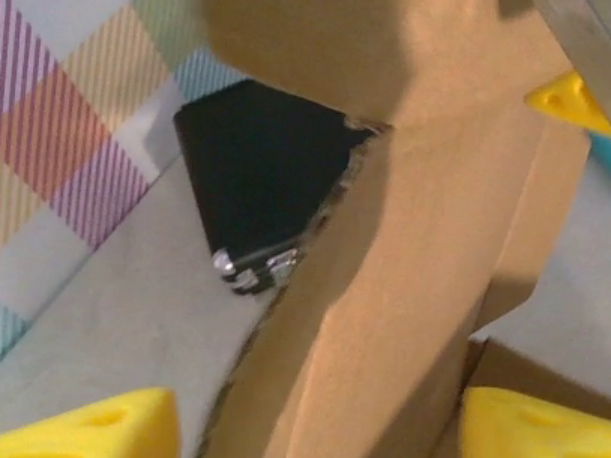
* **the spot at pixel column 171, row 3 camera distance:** 559 mm
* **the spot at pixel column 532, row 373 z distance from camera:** 355 mm
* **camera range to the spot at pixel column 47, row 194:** 525 mm
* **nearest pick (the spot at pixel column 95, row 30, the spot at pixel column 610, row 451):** the spot at pixel column 610, row 451
